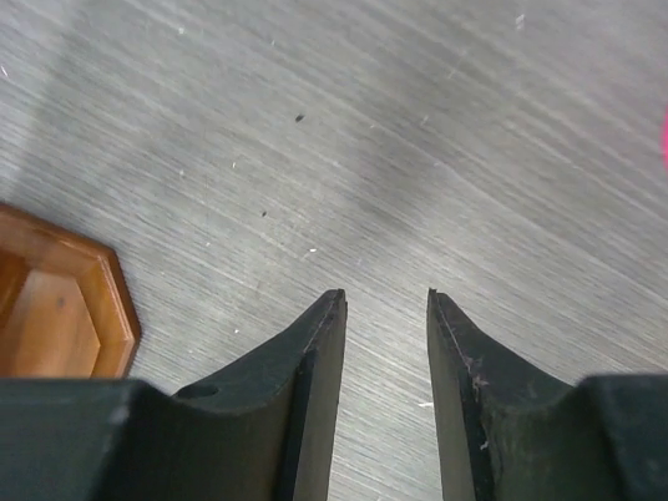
Input: What's the horizontal offset of the compartmented wooden tray at (67, 315) from the tool tip in this view (cm)?
Output: Left by 15 cm.
Input: Tell me the along-axis distance from the gripper's tips to the compartmented wooden tray at (67, 315). I need it in cm.
Output: Around 4 cm.
